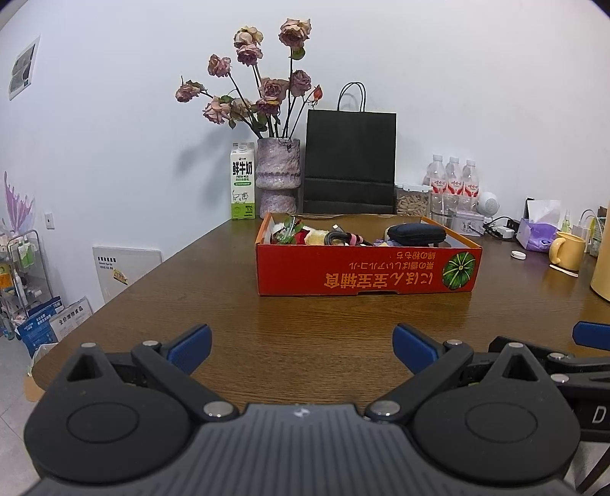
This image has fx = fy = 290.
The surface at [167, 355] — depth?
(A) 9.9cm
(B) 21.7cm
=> (A) 9.9cm
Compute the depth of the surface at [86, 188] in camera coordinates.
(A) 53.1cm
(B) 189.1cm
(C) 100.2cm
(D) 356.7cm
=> (C) 100.2cm
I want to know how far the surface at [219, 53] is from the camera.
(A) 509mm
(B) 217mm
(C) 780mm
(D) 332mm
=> (C) 780mm
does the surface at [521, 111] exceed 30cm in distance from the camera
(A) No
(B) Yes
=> (B) Yes
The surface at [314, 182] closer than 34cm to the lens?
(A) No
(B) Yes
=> (A) No
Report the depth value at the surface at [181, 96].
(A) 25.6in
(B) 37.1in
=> (A) 25.6in
